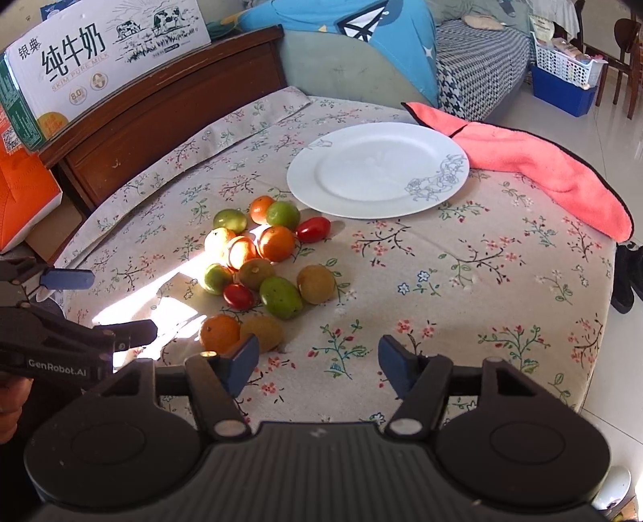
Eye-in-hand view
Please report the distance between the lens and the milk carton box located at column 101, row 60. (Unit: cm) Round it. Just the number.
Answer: 29
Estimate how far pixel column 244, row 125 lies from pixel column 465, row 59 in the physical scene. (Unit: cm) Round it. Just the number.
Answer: 57
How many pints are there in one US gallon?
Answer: Eight pints
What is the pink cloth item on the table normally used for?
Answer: Drying or wiping things
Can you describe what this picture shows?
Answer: A robot gripper faces a cloth-covered table holding a pile of small colorful fruits, an empty white plate and a pink towel, with a carton and furniture around it.
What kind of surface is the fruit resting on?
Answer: A table with a floral cloth
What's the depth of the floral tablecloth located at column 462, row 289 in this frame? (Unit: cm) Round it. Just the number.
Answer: 21
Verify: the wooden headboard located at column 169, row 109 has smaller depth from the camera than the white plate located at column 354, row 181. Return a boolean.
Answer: false
